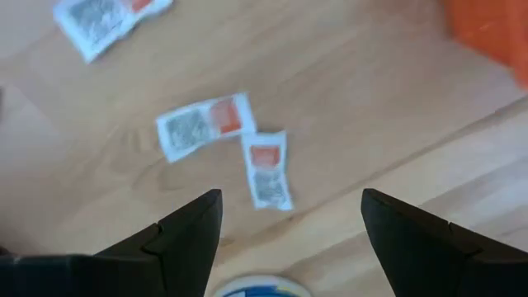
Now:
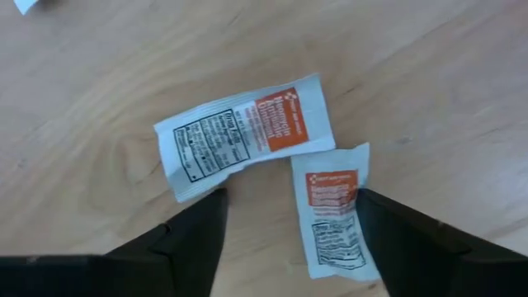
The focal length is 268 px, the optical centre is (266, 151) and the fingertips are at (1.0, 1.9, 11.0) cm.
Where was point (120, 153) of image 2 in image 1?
[134, 136]
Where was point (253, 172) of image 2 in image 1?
[213, 144]
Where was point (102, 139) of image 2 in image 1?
[125, 128]
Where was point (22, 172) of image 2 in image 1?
[74, 149]
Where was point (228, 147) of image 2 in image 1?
[197, 131]
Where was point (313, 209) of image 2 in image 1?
[254, 167]
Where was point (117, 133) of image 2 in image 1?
[133, 124]
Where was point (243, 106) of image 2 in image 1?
[204, 109]
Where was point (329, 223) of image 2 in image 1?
[264, 175]
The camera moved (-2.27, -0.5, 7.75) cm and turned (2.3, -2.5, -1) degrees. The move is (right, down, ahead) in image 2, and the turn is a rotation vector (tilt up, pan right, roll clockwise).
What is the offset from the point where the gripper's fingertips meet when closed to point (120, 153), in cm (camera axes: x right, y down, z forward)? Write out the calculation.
In image 1: (134, 136)
Lens distortion: small
Without the rotation = (134, 136) rotated by (-2.3, 2.5, 1) degrees = (149, 145)
Shift in x = 149 − 120 = 29 px
Pixels from centre = 149 − 266 = -117 px
Depth = (focal length × move right − pixels from centre × move ahead) / shift = (268 × (-2.27) − (-117) × 7.75) / 29 = (-608.36 − (-906.75)) / 29 = 298.39 / 29 = 10.3 cm
Right of the camera = (x − centre x) × depth / focal length = (120 − 266) × 10.3 / 268 = -5.6 cm
Down from the camera = (y − centre y) × depth / focal length = (153 − 151) × 10.3 / 268 = 0.1 cm
From the fingertips = (right, down, depth) − fingertips = (-5.6, 0.1, 10.3) − (1.0, 1.9, 11.0) = (-6.6, -1.8, -0.7) cm
Would closing now pinch that exact spot? no
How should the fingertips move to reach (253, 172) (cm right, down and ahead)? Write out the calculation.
In image 1: (213, 144)
Lens distortion: small
Without the rotation = (213, 144) rotated by (-2.3, 2.5, 1) degrees = (225, 154)
Shift in x = 225 − 253 = -28 px
Pixels from centre = 225 − 266 = -41 px
Depth = (focal length × move right − pixels from centre × move ahead) / shift = (268 × (-2.27) − (-41) × 7.75) / (-28) = (-608.36 − (-317.75)) / (-28) = -290.61 / (-28) = 10.4 cm
Right of the camera = (x − centre x) × depth / focal length = (253 − 266) × 10.4 / 268 = -0.5 cm
Down from the camera = (y − centre y) × depth / focal length = (172 − 151) × 10.4 / 268 = 0.8 cm
From the fingertips = (right, down, depth) − fingertips = (-0.5, 0.8, 10.4) − (1.0, 1.9, 11.0) = (-1.5, -1.1, -0.6) cm
Would closing now pinch that exact spot? maybe
